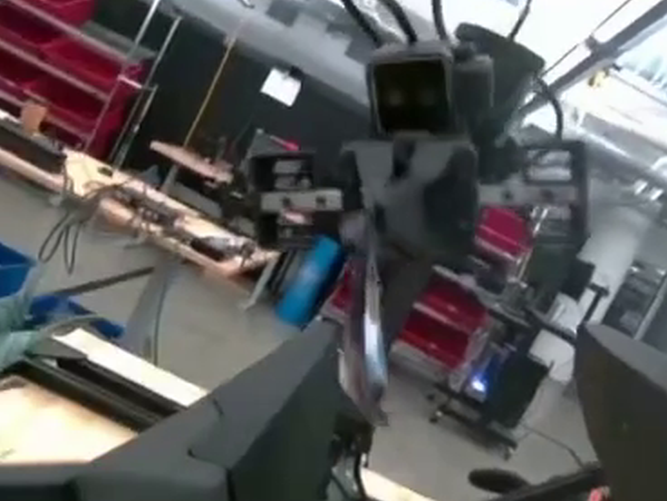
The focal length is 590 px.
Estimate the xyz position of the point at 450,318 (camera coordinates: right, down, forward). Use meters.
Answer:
(0.832, 0.482, 4.094)

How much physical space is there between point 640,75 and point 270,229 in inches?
163.83

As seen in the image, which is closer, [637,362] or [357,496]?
[637,362]

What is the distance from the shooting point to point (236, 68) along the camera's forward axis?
182.91 inches

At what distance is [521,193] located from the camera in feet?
0.991

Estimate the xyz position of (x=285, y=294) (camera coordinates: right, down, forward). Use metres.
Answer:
(-0.338, 0.326, 4.382)

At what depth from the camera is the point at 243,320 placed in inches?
158.43

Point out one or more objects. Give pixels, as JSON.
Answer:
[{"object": "sachet", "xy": [363, 345]}]

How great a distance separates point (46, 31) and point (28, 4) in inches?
8.04

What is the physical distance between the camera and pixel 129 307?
3.297 m

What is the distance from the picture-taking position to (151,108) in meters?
4.646

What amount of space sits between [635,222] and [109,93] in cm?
401.9

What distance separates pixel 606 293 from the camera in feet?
13.653

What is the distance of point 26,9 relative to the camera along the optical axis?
4466 millimetres

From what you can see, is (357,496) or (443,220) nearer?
(443,220)

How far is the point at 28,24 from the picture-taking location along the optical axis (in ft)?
14.772

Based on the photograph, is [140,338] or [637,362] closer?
[637,362]

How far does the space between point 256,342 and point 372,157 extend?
3.535 meters
